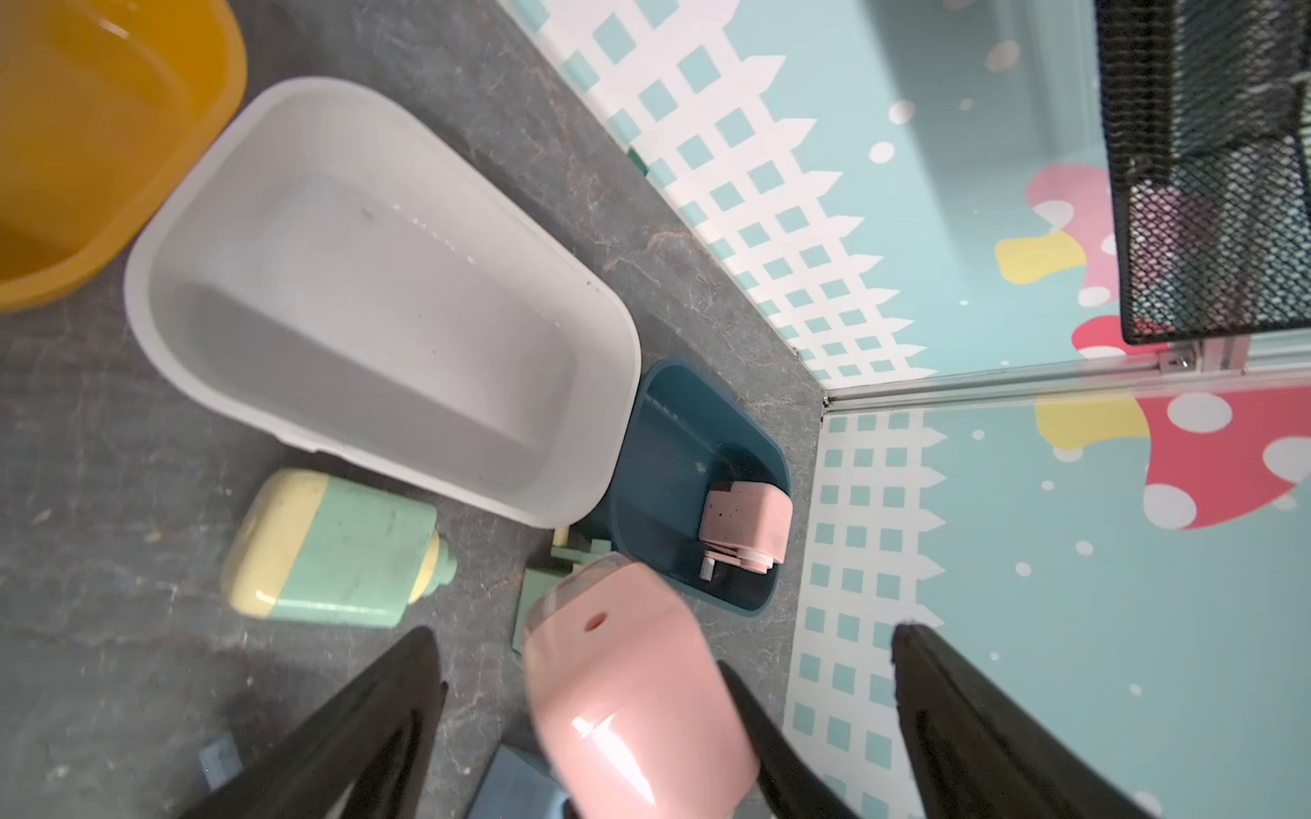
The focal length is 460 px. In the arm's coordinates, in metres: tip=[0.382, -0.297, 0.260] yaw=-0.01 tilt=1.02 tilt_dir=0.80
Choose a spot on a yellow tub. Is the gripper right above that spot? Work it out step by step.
Yellow tub: pixel (120, 75)
Where the gripper would land: (661, 656)
Offset right in the picture ~ -0.108 m
Offset up in the picture ~ 0.206 m
Picture right, in the arm's axes = (cos(yaw), sin(yaw)) = (cos(-0.01), sin(-0.01)) = (1.000, -0.010)
Picture up, in the arm's axes = (-sin(yaw), cos(yaw)) = (0.010, 1.000)
Move = offset right * picture right + offset up * picture up = -0.108 * (1.000, -0.010) + 0.206 * (0.010, 1.000) = (-0.106, 0.207) m
Target = tip + move = (0.382, -0.297) + (-0.106, 0.207) = (0.276, -0.090) m
Distance to move = sqrt((-0.106)**2 + 0.207**2) = 0.233 m
Lined up (within 0.02 m)? 0.233 >= 0.02, so no
